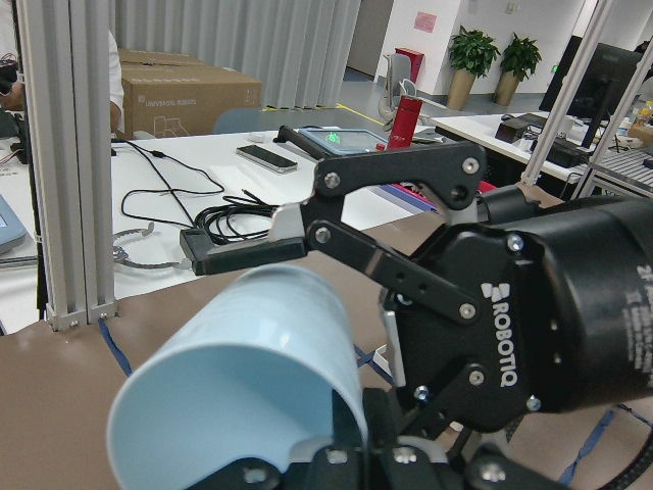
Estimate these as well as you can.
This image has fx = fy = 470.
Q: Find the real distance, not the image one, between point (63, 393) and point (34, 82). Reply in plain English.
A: Just about 28.6cm.
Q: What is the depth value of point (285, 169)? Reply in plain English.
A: Somewhere near 124.4cm.
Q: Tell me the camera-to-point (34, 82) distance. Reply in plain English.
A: It's 38.1cm away.
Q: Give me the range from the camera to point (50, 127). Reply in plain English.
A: Looks like 40.5cm.
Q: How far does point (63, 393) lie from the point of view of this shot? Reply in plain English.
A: Around 45.7cm.
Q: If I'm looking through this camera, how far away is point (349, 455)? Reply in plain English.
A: Close to 11.4cm.
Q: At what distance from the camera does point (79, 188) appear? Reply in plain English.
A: Around 44.9cm.
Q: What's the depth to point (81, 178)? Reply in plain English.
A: Point (81, 178) sits about 44.4cm away.
